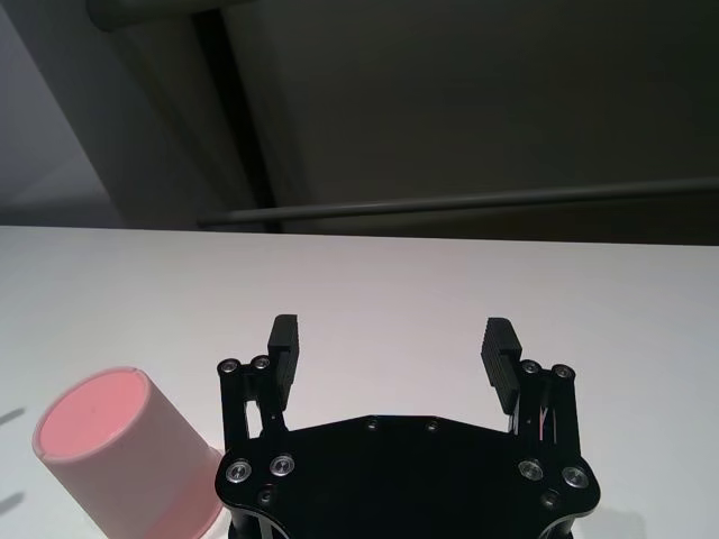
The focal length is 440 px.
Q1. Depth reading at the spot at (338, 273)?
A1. Roughly 40.0 centimeters.

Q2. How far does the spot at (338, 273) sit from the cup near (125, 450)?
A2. approx 23.8 centimeters

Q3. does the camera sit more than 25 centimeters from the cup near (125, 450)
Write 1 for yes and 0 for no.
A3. 0

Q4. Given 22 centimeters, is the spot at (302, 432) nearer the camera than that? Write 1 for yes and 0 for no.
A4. 1

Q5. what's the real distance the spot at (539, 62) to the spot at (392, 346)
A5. I'd say 64.4 centimeters.

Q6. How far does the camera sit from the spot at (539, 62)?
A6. 73.4 centimeters, roughly.

